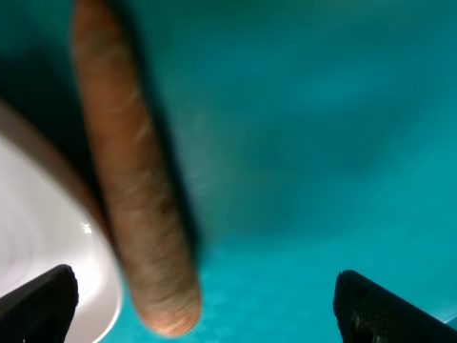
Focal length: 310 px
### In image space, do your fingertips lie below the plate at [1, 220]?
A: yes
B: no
A

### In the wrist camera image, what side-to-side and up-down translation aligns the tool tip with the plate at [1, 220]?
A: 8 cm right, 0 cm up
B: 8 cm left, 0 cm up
B

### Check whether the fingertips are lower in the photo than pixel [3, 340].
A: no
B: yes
A

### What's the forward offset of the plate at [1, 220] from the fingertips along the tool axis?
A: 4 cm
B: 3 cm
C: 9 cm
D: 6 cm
B

